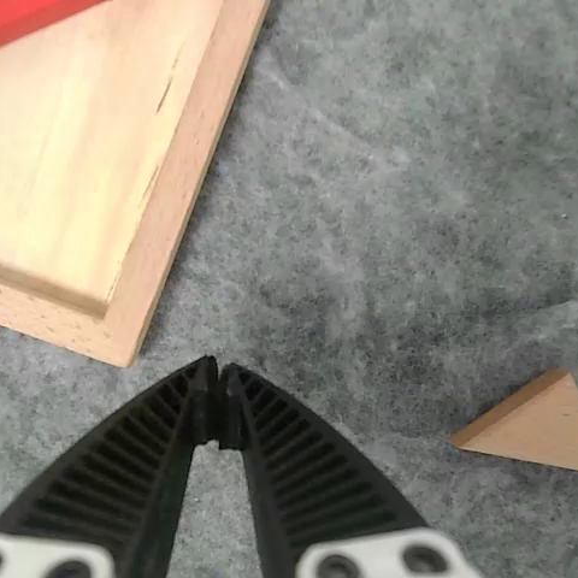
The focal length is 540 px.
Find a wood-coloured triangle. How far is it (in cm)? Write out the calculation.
Pixel: (543, 428)
Endpoints: (538, 462), (555, 370)
Span in the image = sqrt((555 - 538)**2 + (462 - 370)**2) = 94 px
Physical span ~ 2.4 cm
Depth = focal length * physical span / span in the image = 540 * 2.4 / 94 = 13.8 cm
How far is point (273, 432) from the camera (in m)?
0.106
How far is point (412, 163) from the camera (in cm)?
14.3
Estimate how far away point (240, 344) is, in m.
0.144
